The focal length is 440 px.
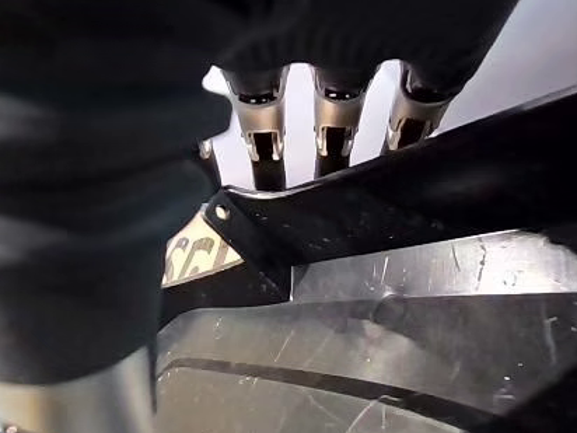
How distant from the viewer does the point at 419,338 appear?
0.148 metres

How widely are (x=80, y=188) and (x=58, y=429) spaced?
0.041m

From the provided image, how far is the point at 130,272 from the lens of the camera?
6.4 centimetres

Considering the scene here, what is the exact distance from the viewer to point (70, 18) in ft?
0.157

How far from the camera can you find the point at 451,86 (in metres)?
0.110

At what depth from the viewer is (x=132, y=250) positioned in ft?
0.206

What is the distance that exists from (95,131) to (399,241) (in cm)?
12.1

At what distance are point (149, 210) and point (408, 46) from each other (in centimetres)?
5.8

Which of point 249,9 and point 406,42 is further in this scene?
point 406,42

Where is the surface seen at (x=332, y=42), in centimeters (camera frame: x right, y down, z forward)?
(0.8, -3.1, 8.5)

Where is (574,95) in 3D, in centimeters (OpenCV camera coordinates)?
(6.2, -2.6, 9.7)

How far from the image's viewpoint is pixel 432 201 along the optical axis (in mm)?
136

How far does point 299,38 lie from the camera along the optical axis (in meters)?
0.083

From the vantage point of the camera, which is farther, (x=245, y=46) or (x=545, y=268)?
(x=545, y=268)

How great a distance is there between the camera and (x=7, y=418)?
0.069 m

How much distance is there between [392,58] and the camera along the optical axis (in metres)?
0.092

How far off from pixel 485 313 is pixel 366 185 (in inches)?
2.21

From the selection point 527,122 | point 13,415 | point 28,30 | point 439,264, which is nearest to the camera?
point 28,30

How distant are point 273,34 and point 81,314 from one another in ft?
0.176

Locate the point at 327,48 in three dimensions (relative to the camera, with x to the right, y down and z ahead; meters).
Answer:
(0.007, -0.031, 0.087)

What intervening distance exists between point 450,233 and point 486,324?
0.032 metres

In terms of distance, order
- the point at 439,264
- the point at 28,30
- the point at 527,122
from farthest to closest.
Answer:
1. the point at 439,264
2. the point at 527,122
3. the point at 28,30

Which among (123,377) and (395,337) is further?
(395,337)
